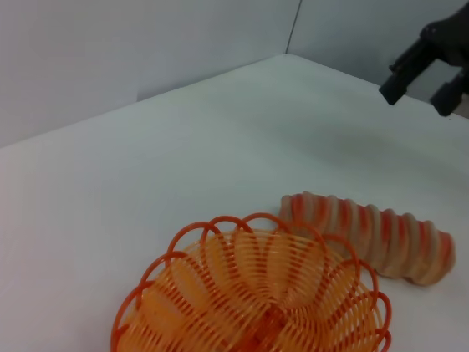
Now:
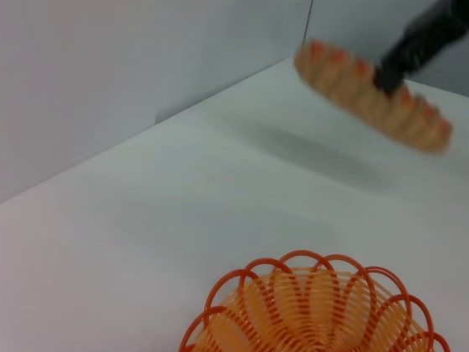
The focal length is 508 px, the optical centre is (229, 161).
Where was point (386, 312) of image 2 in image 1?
[337, 275]
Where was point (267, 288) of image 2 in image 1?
[228, 244]
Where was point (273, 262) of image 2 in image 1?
[236, 220]
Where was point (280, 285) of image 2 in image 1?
[241, 243]
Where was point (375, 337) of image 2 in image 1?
[325, 297]
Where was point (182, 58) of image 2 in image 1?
[168, 42]
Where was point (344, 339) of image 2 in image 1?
[297, 297]
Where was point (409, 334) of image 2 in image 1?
[356, 294]
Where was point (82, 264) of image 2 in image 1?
[53, 216]
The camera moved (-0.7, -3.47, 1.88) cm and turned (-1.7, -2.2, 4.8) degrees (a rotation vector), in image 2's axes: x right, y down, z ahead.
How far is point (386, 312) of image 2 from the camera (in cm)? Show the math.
In image 1: (337, 275)
Lens distortion: small
Without the rotation = (337, 275) rotated by (1.7, 2.2, -4.8) degrees = (365, 250)
Disparity in y = 250 - 312 = -62 px
Pixels from centre = 250 - 161 = 89 px
Depth = (focal length × move down - pixels from centre × move ahead) / disparity = (508 × (-3.47) - 89 × 1.88) / (-62) = (-1762.76 - 167.32) / (-62) = -1930.08 / (-62) = 31.1 cm
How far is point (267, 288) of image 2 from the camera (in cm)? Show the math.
In image 1: (228, 244)
Lens distortion: small
Without the rotation = (228, 244) rotated by (1.7, 2.2, -4.8) degrees = (254, 228)
Disparity in y = 228 - 288 = -60 px
Pixels from centre = 228 - 161 = 67 px
Depth = (focal length × move down - pixels from centre × move ahead) / disparity = (508 × (-3.47) - 67 × 1.88) / (-60) = (-1762.76 - 125.96) / (-60) = -1888.72 / (-60) = 31.5 cm
